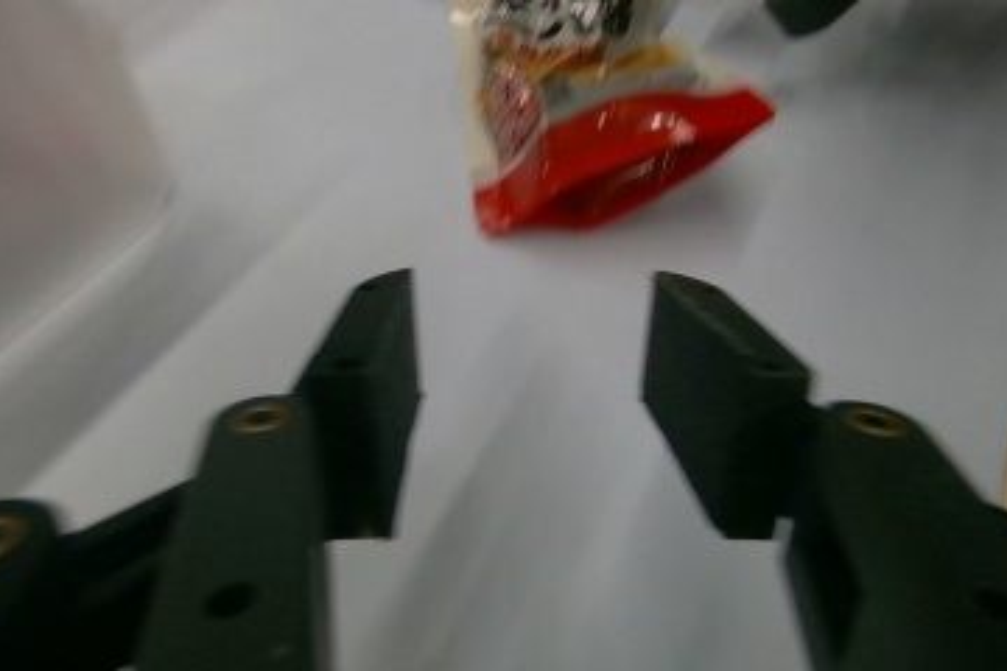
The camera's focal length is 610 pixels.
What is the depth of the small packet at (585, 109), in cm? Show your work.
True span ≈ 9.3 cm
Opposite edges: (472, 117), (762, 99)
Span in the image = √((762 − 472)² + (117 − 99)²) = 291 px
Depth = focal length × true span / span in the image = 610 × 9.3 / 291 = 19.5 cm
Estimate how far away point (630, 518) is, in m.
0.14
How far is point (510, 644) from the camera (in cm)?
12.6
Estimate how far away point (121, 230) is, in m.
0.17
